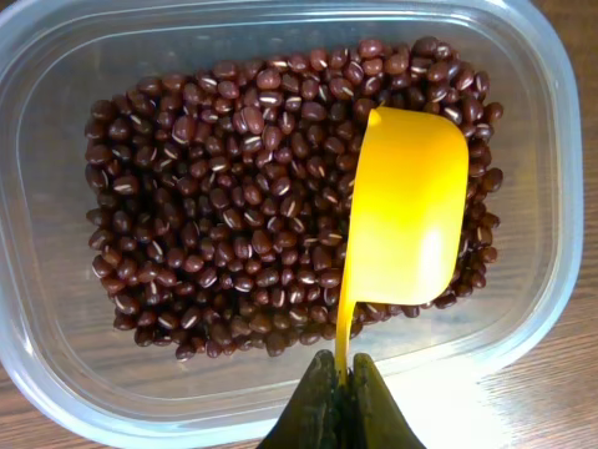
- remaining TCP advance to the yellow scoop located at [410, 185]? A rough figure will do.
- About 3 centimetres, forward only.
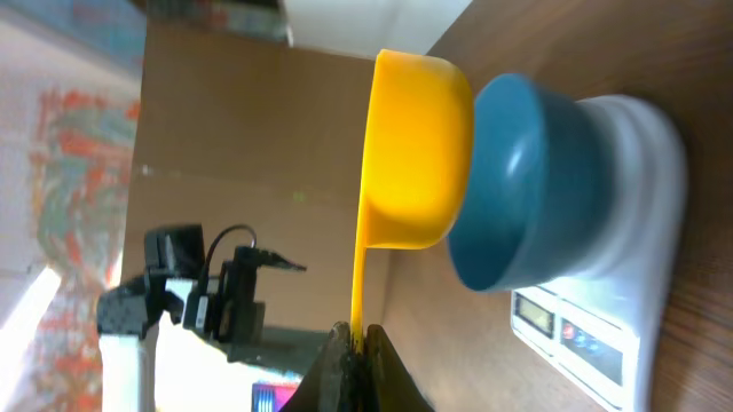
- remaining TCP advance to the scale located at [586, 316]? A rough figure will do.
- About 14 centimetres, forward only.
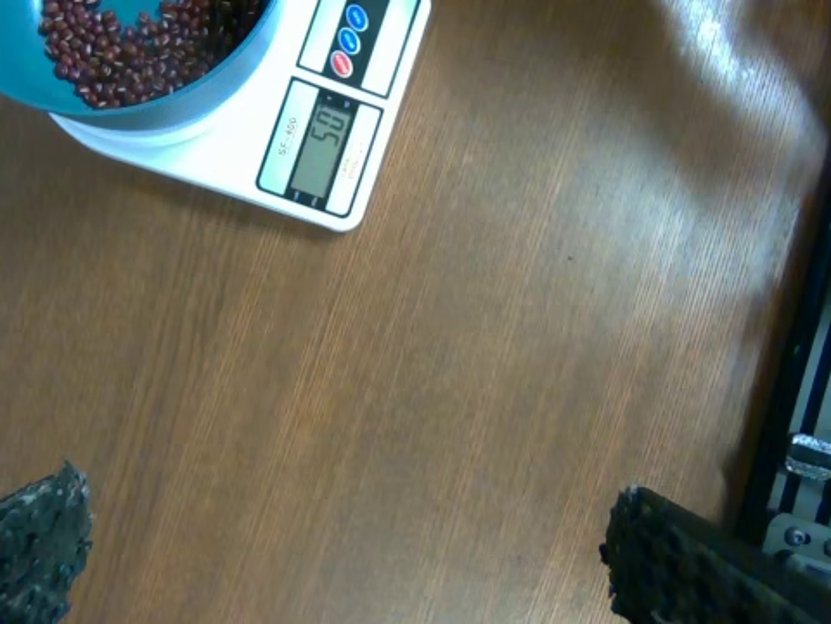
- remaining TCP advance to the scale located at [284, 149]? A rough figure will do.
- About 26 centimetres, forward only.
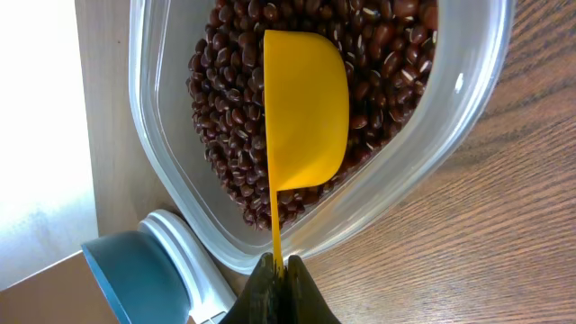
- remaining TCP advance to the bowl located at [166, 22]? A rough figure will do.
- About 6 centimetres, forward only.
